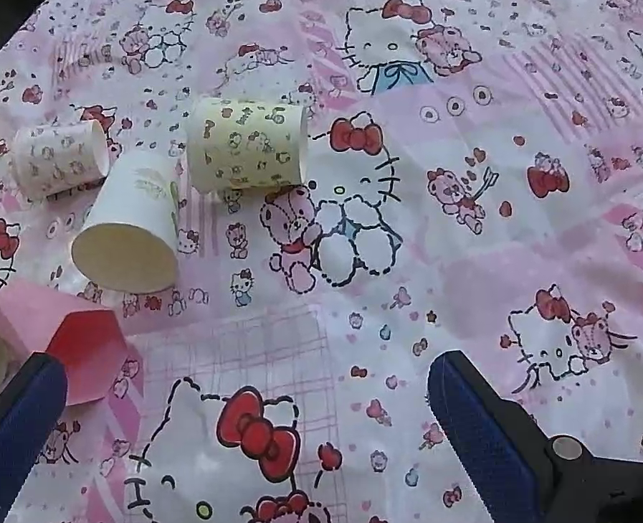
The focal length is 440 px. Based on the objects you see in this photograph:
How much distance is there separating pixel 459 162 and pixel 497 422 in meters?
0.23

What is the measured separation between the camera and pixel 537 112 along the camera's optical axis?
0.28 meters

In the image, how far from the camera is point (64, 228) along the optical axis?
33.8 cm

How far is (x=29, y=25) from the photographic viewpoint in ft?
1.55

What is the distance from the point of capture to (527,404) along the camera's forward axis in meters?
0.20

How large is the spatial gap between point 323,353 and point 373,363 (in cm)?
2.8

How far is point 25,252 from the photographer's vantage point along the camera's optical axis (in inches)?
13.16

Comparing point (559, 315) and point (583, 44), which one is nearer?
point (559, 315)

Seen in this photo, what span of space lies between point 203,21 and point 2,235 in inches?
13.24

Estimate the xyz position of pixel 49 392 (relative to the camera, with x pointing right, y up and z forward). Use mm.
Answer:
(-67, -34, 92)

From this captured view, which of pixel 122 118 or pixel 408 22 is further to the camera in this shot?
pixel 122 118

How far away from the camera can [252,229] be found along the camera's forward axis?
297 mm

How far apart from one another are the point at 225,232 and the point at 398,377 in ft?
0.51

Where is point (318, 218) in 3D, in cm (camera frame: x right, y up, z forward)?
(-0.2, 2.8, 28.9)

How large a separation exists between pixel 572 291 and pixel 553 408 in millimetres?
68

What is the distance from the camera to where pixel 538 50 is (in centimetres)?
30.1

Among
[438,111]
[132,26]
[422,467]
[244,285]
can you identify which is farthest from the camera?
[132,26]

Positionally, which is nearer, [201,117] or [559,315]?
[559,315]

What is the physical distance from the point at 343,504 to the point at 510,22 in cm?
38.3

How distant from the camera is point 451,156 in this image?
0.29 metres

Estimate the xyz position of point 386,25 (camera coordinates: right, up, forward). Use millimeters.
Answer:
(68, 216, 368)

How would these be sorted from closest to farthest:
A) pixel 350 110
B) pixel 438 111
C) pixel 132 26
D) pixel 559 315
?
pixel 559 315 < pixel 438 111 < pixel 350 110 < pixel 132 26

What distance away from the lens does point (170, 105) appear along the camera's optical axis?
15.61 inches
